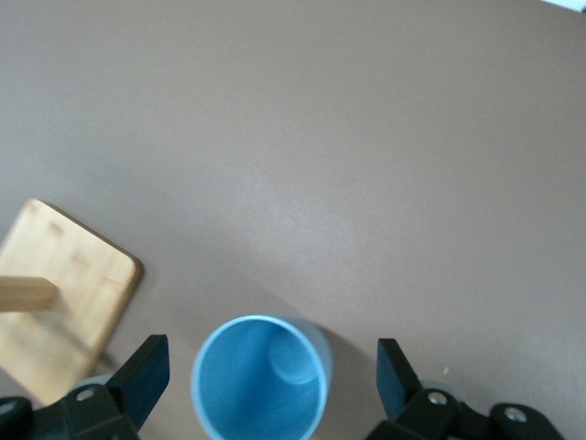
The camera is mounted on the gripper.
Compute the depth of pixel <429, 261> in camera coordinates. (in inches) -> It's roughly 11.4 in from the lens.
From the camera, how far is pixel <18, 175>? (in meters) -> That's 0.406 m.
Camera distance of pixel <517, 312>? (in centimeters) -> I'd estimate 27.0 cm.
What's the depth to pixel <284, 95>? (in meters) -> I'd say 0.346 m.
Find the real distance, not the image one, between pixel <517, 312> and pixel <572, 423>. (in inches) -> Looks like 3.2 in.
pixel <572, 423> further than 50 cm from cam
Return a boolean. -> false
